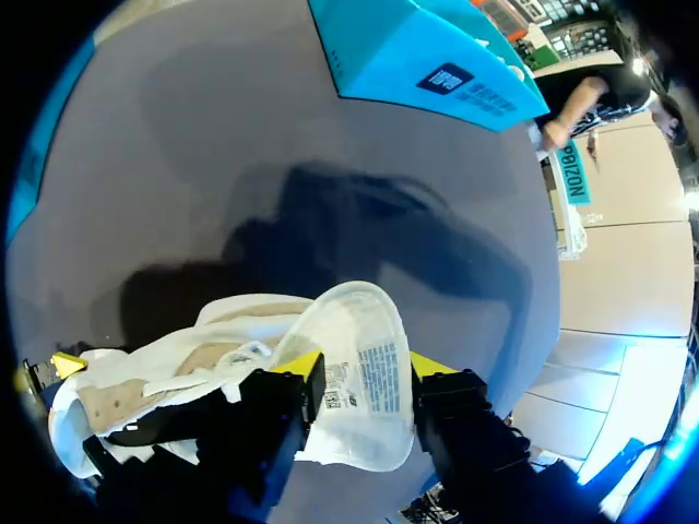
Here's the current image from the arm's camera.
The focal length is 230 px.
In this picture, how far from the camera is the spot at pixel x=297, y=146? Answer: 0.183 m
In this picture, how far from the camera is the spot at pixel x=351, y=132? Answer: 0.208 m
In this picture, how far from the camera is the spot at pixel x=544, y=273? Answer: 0.463 m
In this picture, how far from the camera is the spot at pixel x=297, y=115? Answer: 0.181 m
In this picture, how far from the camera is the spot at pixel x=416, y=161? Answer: 0.249 m
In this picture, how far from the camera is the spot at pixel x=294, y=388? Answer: 0.075 m
